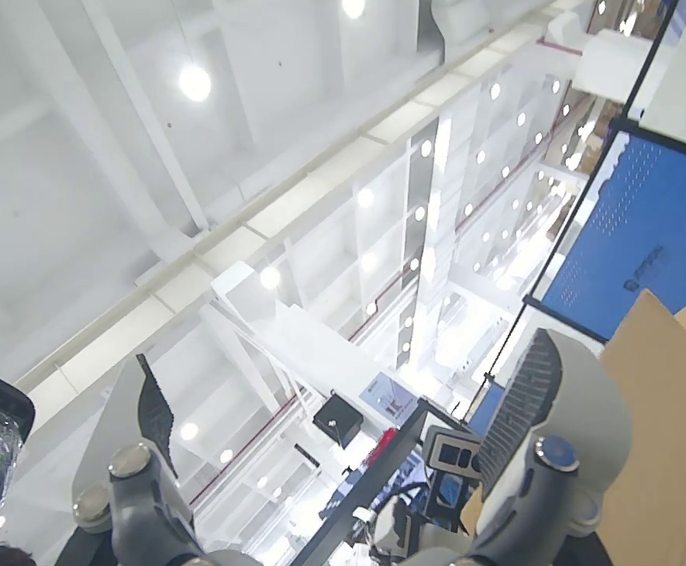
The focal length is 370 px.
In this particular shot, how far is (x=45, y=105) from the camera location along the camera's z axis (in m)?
3.399

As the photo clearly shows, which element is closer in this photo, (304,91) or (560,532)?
(560,532)

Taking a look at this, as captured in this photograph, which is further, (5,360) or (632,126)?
(5,360)

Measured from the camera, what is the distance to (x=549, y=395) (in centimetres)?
8.4

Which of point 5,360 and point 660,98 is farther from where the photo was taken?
point 5,360

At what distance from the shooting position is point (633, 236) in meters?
2.146

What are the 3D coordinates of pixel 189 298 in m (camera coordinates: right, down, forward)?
(-1.719, 0.206, 4.155)

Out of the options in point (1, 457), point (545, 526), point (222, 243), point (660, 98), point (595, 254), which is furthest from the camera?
point (222, 243)

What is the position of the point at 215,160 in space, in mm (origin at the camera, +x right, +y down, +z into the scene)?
(-1579, -1453, 4691)

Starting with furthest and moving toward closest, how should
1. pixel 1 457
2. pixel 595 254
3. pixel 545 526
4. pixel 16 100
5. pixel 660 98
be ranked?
pixel 16 100 > pixel 595 254 > pixel 660 98 > pixel 1 457 > pixel 545 526

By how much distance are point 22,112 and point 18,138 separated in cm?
23.6

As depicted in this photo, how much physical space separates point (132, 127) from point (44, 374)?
8.787 ft

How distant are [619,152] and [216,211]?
426.3cm

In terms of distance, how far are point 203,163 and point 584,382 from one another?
5049 millimetres

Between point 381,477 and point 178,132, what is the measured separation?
14.343 feet

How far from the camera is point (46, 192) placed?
365.3cm

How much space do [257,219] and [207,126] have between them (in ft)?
3.874

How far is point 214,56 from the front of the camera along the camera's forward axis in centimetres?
417.1

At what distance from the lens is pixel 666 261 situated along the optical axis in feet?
6.852

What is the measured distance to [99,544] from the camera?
72mm

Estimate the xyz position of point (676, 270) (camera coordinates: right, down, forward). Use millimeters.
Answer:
(1919, -73, 2079)

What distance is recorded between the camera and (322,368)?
451.9 cm

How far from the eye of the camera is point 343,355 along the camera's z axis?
4600mm
